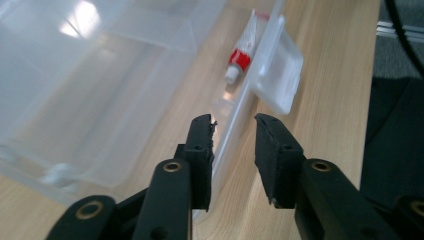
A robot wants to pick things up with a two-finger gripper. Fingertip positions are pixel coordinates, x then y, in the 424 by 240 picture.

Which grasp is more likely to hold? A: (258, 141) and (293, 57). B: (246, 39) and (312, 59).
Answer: B

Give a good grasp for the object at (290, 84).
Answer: [[253, 111], [294, 37]]

